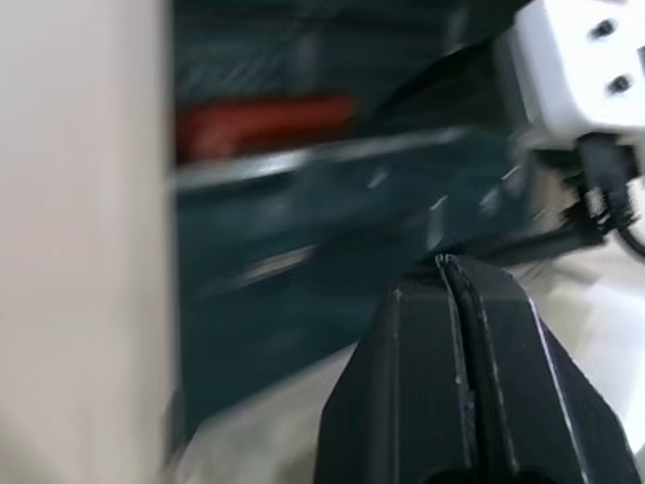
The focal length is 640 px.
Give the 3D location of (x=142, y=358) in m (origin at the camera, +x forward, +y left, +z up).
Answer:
(0.170, 0.046, -0.030)

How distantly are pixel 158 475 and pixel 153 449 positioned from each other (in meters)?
0.010

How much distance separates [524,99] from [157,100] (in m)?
0.124

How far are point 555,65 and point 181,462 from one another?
172 mm

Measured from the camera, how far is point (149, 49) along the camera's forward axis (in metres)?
0.147

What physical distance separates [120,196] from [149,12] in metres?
0.042

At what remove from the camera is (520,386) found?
0.062 meters

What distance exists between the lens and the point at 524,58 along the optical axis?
210 millimetres

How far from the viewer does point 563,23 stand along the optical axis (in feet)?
0.668

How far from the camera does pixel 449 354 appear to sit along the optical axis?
66mm

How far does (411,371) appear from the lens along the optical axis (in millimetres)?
64

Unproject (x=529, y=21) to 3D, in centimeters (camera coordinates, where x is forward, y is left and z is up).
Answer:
(20.8, -7.0, 7.5)

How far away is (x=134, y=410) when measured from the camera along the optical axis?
17.7cm

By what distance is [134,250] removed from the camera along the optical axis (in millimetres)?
158

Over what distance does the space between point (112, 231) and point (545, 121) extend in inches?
5.47

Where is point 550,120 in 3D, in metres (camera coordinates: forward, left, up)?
(0.203, -0.076, 0.041)

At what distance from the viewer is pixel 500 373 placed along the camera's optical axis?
0.063 m

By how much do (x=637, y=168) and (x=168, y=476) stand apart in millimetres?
184
